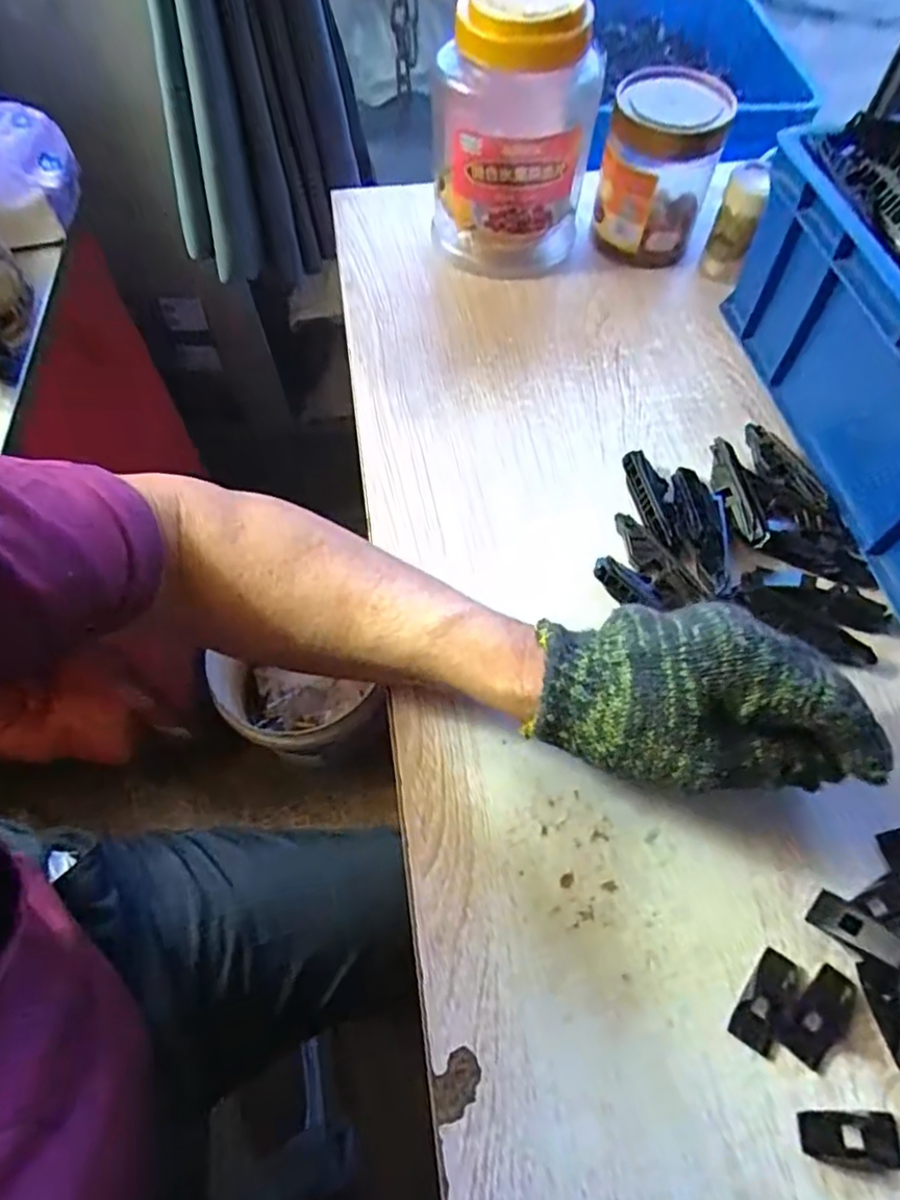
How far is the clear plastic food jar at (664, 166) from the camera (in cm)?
50.9
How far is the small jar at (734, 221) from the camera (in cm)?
50.7
